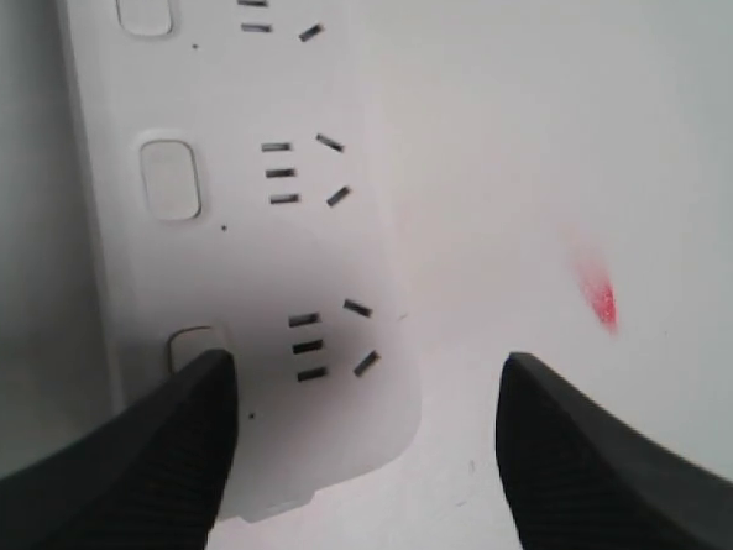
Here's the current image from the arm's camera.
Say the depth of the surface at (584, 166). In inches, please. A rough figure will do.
9
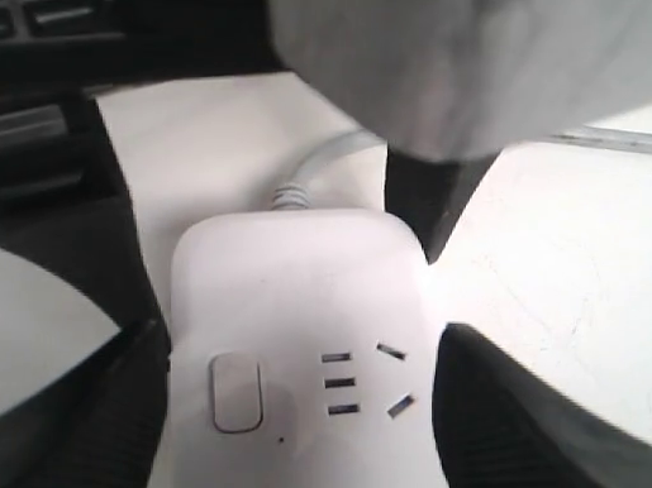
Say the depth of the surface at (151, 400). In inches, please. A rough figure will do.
4
